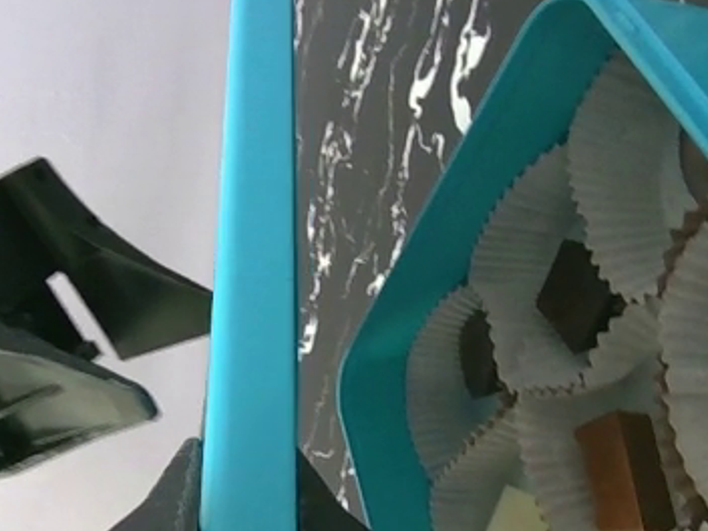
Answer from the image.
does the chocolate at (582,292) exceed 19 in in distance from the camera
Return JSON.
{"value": false}

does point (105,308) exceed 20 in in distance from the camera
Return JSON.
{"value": false}

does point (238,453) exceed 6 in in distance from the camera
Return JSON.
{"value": false}

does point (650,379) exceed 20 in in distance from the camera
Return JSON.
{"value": false}

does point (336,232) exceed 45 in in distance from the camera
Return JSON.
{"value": false}

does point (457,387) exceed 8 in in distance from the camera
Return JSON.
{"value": true}

